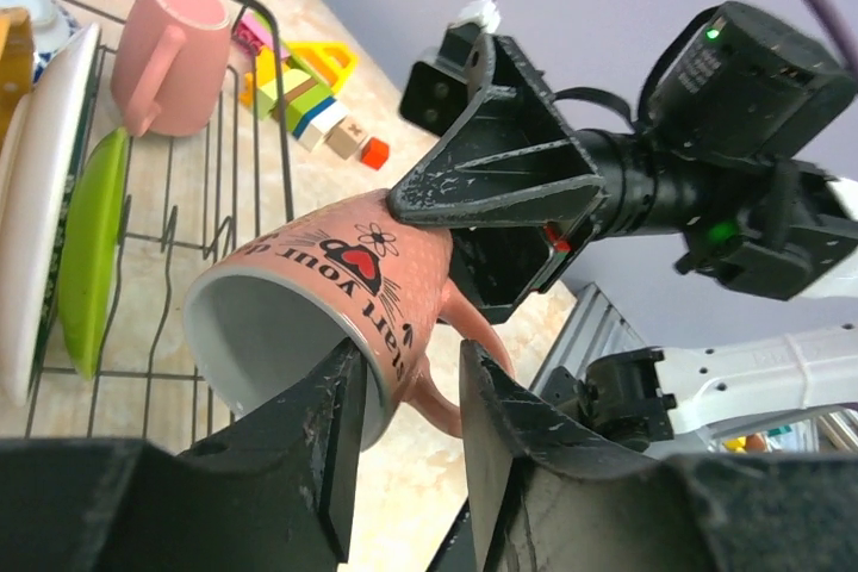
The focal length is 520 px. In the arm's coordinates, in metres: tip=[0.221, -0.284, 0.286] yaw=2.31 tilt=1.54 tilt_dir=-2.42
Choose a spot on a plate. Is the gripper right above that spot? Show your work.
Plate: pixel (48, 136)
Where the gripper would land: (408, 352)
Gap right in the image: about -0.122 m
Gap up in the image: about 0.088 m
Image right, in the arm's axes = (cos(yaw), sin(yaw)) = (cos(2.31), sin(2.31)) = (-0.674, 0.739)
Image up, in the arm's axes = (-sin(yaw), cos(yaw)) = (-0.739, -0.674)
Move = gap right * image right + gap up * image up = -0.122 * (-0.674, 0.739) + 0.088 * (-0.739, -0.674) = (0.017, -0.149) m
Target = tip + move = (0.221, -0.284) + (0.017, -0.149) = (0.238, -0.433) m
Distance to move = sqrt(0.017^2 + (-0.149)^2) = 0.150 m
Lined up (within 0.02 m)? 0.150 >= 0.02, so no
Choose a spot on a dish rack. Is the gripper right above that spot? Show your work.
Dish rack: pixel (209, 179)
Where the gripper would land: (408, 352)
Gap right in the image: about -0.055 m
Gap up in the image: about 0.292 m
Image right, in the arm's axes = (cos(yaw), sin(yaw)) = (cos(2.31), sin(2.31)) = (-0.674, 0.739)
Image up, in the arm's axes = (-sin(yaw), cos(yaw)) = (-0.739, -0.674)
Move = gap right * image right + gap up * image up = -0.055 * (-0.674, 0.739) + 0.292 * (-0.739, -0.674) = (-0.179, -0.237) m
Target = tip + move = (0.221, -0.284) + (-0.179, -0.237) = (0.042, -0.521) m
Distance to move = sqrt((-0.179)^2 + (-0.237)^2) = 0.297 m
Lined up (within 0.02 m)? 0.297 >= 0.02, so no
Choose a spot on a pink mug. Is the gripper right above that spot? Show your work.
Pink mug: pixel (174, 48)
Where the gripper would land: (408, 352)
Gap right in the image: about -0.113 m
Gap up in the image: about 0.287 m
Image right, in the arm's axes = (cos(yaw), sin(yaw)) = (cos(2.31), sin(2.31)) = (-0.674, 0.739)
Image up, in the arm's axes = (-sin(yaw), cos(yaw)) = (-0.739, -0.674)
Move = gap right * image right + gap up * image up = -0.113 * (-0.674, 0.739) + 0.287 * (-0.739, -0.674) = (-0.136, -0.277) m
Target = tip + move = (0.221, -0.284) + (-0.136, -0.277) = (0.085, -0.561) m
Distance to move = sqrt((-0.136)^2 + (-0.277)^2) = 0.309 m
Lined up (within 0.02 m)? 0.309 >= 0.02, so no
